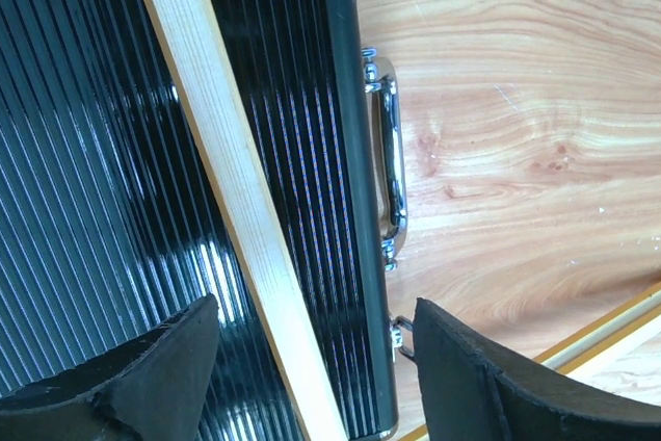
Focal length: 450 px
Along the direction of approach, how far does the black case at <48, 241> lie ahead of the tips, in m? 0.034
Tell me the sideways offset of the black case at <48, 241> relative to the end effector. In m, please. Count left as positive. 0.105
